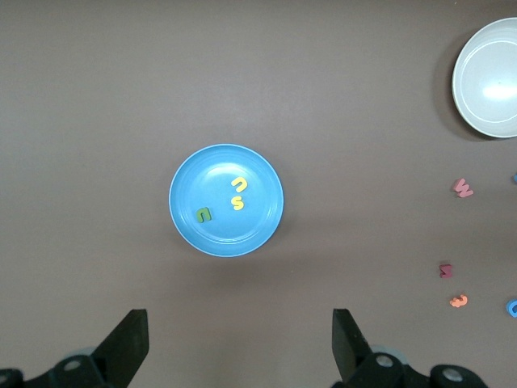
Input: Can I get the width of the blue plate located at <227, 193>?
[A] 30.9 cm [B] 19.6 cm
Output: B
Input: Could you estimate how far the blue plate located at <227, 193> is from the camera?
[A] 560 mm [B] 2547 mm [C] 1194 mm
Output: A
